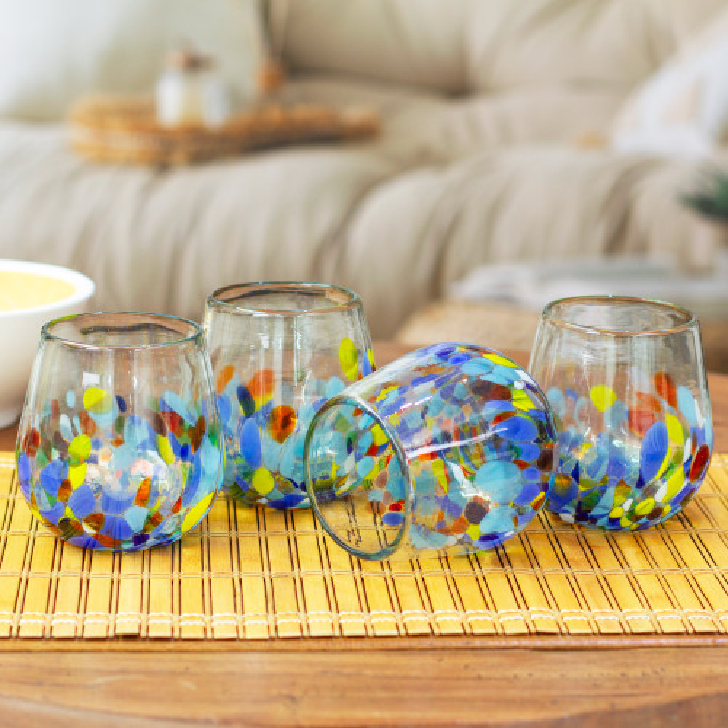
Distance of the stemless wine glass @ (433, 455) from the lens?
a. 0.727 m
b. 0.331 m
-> a.
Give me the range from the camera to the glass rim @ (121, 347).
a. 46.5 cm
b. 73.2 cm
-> b.
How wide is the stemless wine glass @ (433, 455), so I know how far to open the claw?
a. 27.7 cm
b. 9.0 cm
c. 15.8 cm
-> b.
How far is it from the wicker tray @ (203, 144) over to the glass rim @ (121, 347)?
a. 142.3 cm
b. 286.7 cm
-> a.
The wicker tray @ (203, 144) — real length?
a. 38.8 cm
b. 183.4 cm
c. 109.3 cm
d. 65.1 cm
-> a.
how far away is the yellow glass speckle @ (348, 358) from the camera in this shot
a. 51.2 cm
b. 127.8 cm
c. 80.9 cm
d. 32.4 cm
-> c.
